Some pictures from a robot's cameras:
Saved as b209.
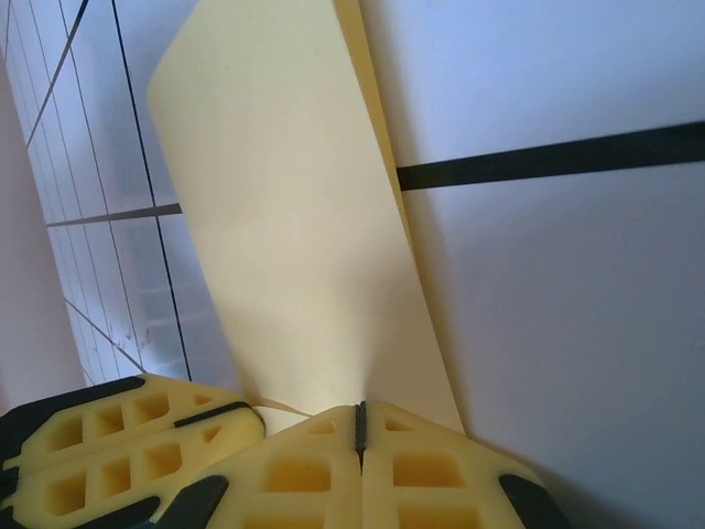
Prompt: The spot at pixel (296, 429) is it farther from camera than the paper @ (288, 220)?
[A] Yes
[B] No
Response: [B] No

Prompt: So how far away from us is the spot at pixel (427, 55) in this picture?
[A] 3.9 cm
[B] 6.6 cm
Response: [B] 6.6 cm

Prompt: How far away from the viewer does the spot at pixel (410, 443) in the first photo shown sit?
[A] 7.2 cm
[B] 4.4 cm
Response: [A] 7.2 cm

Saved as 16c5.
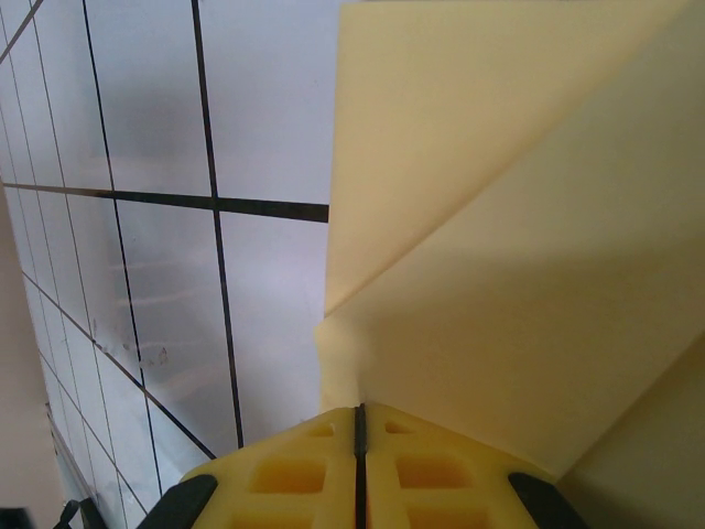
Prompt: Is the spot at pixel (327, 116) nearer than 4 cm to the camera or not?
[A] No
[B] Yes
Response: [A] No

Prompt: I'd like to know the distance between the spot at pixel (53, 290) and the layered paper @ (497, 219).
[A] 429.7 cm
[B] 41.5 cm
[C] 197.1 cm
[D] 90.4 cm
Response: [B] 41.5 cm

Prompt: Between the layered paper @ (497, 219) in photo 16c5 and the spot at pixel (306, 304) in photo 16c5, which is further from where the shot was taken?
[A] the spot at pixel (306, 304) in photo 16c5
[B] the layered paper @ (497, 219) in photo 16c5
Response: [A] the spot at pixel (306, 304) in photo 16c5

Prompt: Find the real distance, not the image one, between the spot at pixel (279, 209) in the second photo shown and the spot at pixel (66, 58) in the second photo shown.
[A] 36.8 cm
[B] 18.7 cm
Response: [B] 18.7 cm

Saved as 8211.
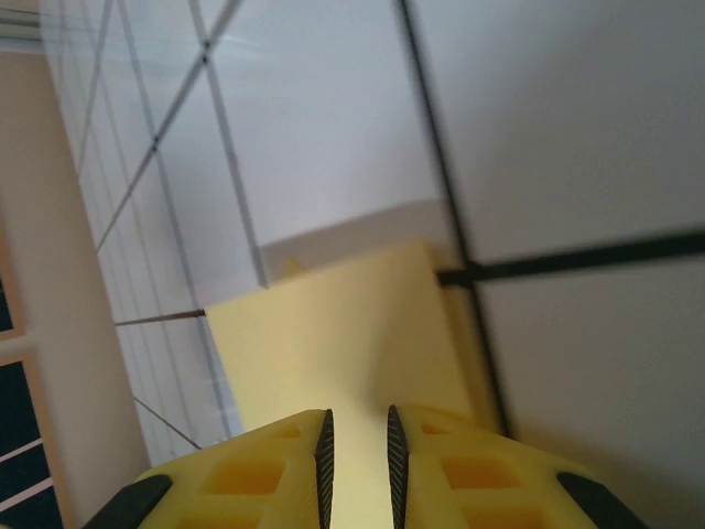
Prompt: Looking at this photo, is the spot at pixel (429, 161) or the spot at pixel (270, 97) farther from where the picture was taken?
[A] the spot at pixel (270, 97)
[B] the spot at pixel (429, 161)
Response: [A] the spot at pixel (270, 97)

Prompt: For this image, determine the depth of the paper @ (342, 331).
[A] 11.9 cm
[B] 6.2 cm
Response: [A] 11.9 cm

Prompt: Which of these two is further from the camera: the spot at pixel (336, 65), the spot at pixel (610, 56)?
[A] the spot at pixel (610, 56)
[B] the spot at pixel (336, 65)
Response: [B] the spot at pixel (336, 65)

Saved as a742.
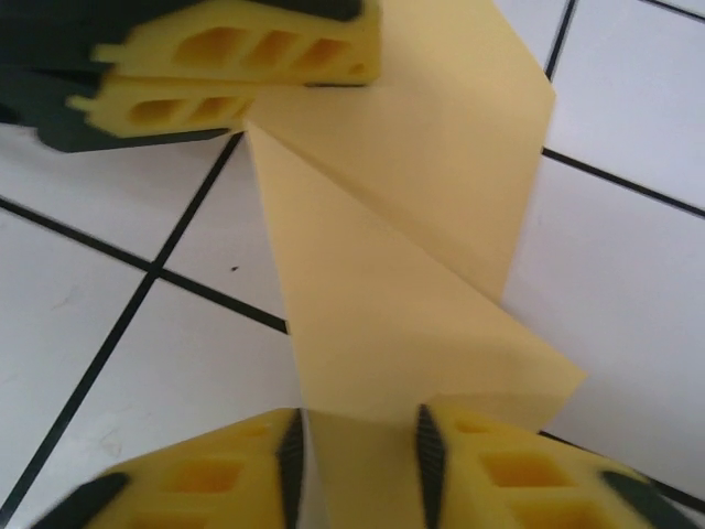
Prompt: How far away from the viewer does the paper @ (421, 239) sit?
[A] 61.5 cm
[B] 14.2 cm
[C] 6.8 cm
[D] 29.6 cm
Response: [B] 14.2 cm

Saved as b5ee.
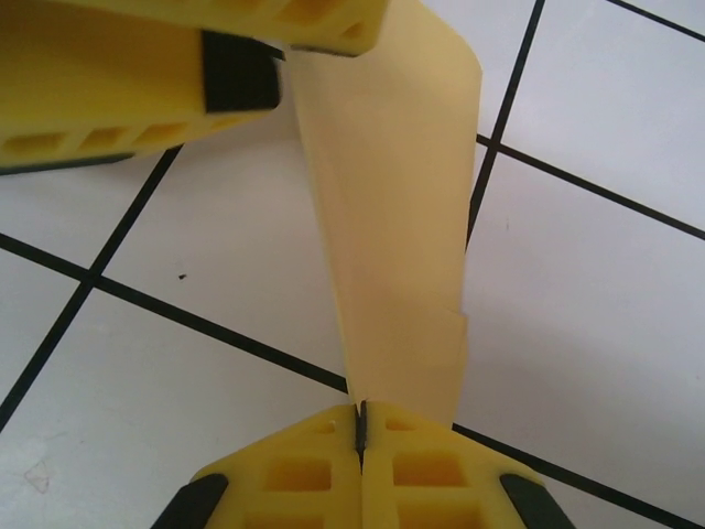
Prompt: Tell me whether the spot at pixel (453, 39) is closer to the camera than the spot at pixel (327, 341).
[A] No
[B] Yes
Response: [A] No

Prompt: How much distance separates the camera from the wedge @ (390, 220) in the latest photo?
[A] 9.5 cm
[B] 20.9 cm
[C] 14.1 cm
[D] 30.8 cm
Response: [C] 14.1 cm

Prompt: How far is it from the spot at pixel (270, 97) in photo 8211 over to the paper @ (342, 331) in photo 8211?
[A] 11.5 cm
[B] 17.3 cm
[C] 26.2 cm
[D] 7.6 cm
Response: [D] 7.6 cm

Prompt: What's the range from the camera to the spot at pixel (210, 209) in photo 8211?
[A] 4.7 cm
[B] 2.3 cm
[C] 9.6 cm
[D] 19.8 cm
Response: [D] 19.8 cm

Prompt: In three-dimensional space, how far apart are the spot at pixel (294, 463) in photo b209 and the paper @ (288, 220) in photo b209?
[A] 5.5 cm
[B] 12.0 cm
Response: [A] 5.5 cm

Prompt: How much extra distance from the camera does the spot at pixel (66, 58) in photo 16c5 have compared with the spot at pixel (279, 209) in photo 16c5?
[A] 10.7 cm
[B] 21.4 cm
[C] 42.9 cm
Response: [A] 10.7 cm

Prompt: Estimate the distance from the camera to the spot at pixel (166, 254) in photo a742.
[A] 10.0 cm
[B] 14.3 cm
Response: [B] 14.3 cm

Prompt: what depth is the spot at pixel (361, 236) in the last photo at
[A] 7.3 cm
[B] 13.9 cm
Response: [B] 13.9 cm

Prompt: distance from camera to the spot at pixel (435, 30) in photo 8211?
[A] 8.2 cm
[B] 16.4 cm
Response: [A] 8.2 cm

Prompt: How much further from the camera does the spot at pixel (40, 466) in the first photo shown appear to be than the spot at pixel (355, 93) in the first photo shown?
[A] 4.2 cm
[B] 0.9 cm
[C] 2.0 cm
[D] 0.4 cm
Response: [A] 4.2 cm

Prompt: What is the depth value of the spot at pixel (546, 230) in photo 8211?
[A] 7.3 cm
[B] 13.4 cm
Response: [A] 7.3 cm

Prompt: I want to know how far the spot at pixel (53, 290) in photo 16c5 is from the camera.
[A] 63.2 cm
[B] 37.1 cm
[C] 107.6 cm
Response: [B] 37.1 cm

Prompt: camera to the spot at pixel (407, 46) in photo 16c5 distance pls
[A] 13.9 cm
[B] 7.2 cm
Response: [B] 7.2 cm

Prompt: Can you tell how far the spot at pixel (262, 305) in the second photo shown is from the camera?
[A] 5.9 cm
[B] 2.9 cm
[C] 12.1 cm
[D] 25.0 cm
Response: [C] 12.1 cm

